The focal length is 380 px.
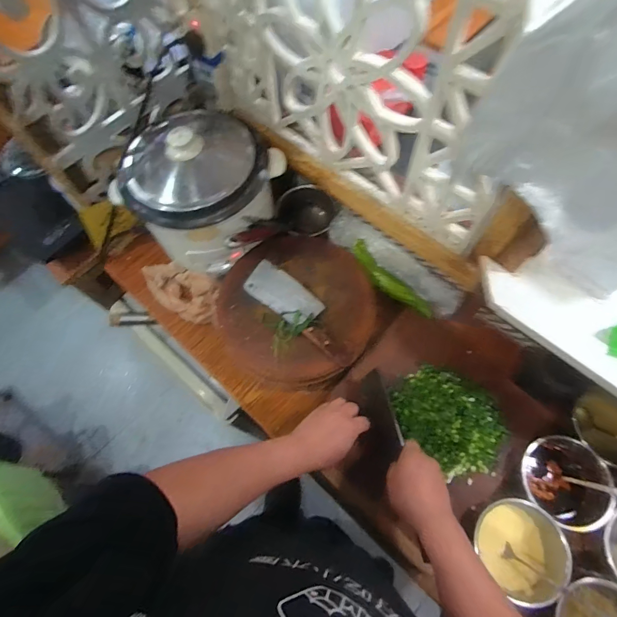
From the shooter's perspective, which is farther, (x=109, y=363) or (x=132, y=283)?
(x=109, y=363)

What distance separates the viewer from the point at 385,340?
2.389ft

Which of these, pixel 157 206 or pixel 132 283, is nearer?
pixel 157 206

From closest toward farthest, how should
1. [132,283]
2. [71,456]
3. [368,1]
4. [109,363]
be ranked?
[368,1], [132,283], [71,456], [109,363]

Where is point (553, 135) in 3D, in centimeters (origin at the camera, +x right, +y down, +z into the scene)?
(24.0, -17.0, 37.6)

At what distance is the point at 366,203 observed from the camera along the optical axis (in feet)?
2.384

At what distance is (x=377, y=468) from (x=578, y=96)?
21.86 inches

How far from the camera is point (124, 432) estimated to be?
4.791ft

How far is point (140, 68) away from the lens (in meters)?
0.673

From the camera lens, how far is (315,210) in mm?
879

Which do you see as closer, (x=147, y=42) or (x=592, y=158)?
(x=592, y=158)

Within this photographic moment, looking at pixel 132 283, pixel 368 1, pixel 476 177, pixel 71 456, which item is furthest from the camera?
pixel 71 456

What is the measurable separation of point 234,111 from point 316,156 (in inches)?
8.00

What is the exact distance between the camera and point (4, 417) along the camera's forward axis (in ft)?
4.497

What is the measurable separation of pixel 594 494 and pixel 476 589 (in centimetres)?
38.8

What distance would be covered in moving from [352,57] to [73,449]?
1.529 meters

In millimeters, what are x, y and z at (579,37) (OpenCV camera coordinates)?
(223, -224, 316)

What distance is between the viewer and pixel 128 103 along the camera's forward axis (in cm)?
69.9

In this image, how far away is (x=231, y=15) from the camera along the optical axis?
2.104ft

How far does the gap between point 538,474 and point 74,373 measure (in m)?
1.634

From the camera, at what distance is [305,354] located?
681mm

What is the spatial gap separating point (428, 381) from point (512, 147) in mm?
414

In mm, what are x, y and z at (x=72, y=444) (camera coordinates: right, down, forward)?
(-865, 496, 1403)
